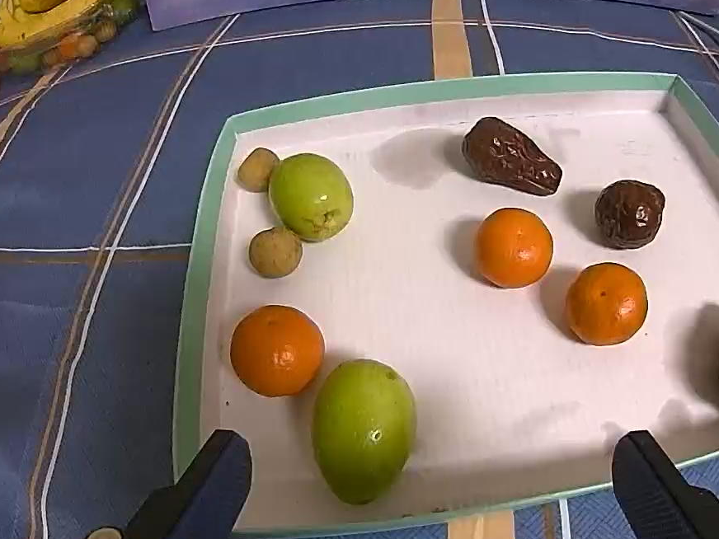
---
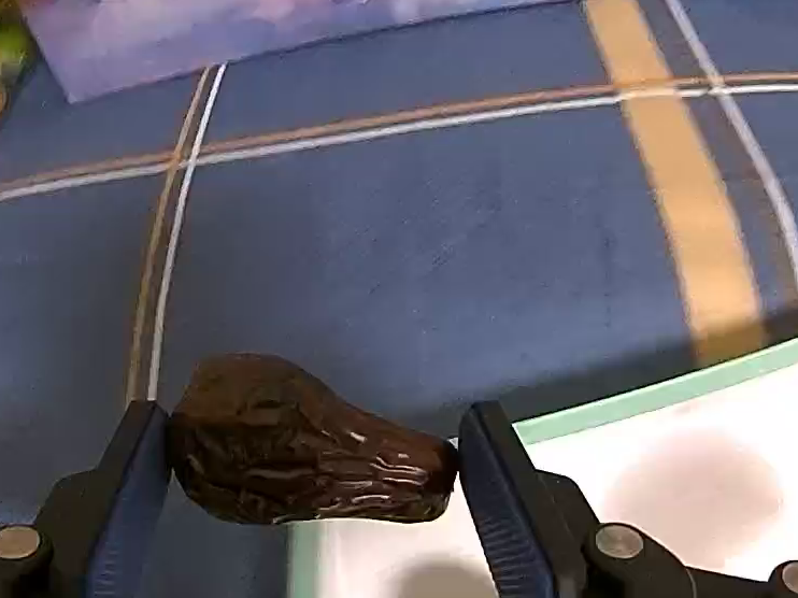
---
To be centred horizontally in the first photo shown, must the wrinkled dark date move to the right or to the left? Left.
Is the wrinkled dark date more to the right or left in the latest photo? Left.
